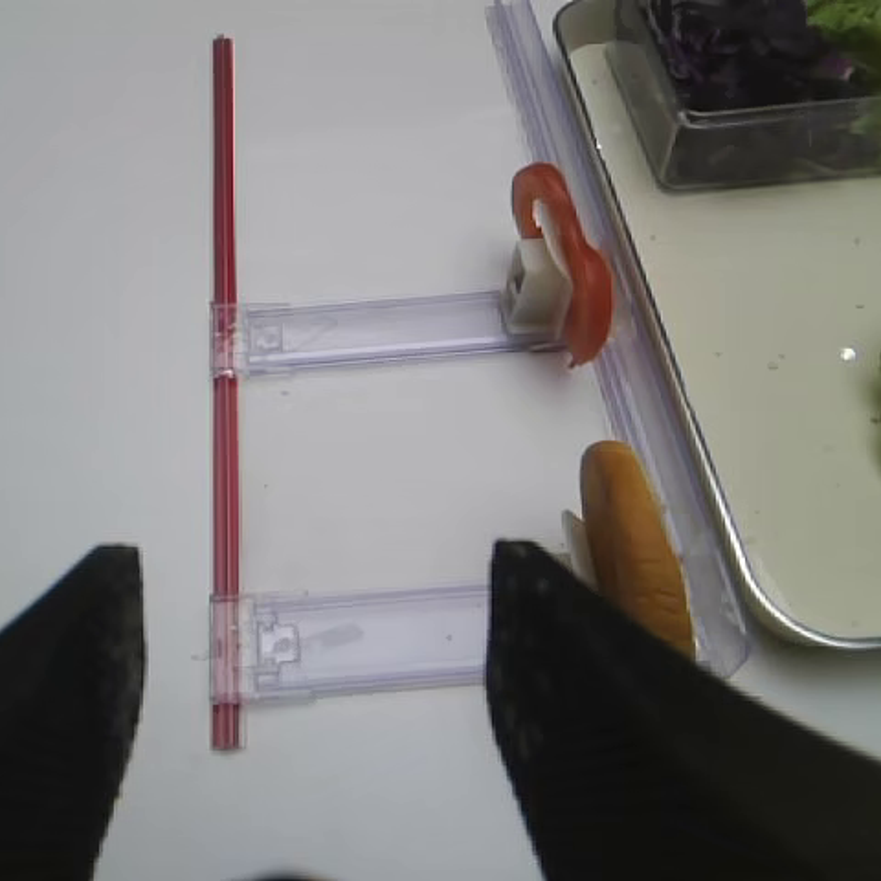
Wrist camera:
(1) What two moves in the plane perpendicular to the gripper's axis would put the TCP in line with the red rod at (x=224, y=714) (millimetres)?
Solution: It's 30 mm to the left and 151 mm down.
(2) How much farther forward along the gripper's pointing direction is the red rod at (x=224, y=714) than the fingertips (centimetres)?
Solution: Around 15.4 cm forward.
